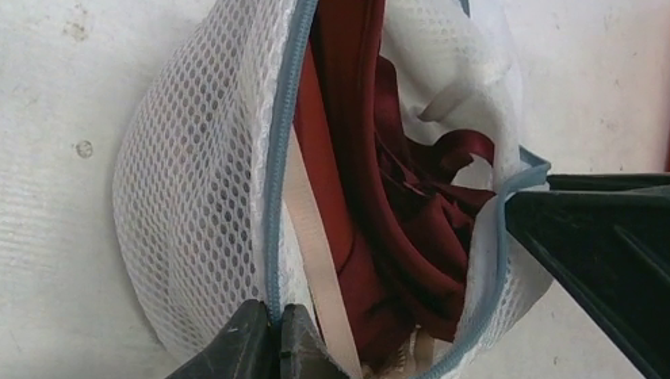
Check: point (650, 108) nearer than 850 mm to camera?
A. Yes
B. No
A.

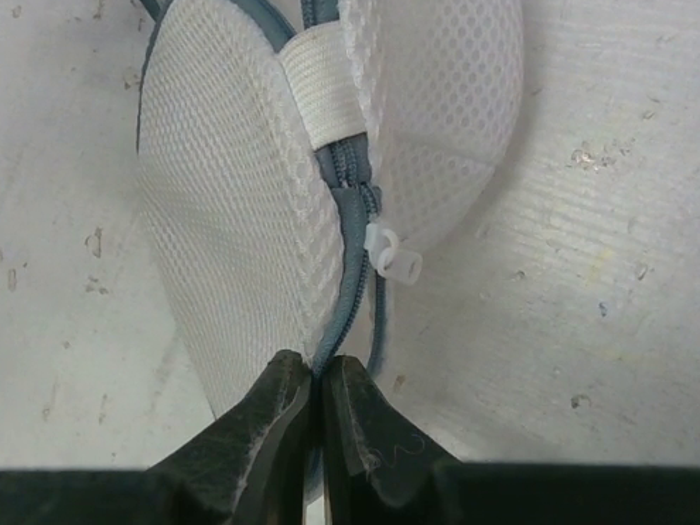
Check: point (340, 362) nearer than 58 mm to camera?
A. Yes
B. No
B.

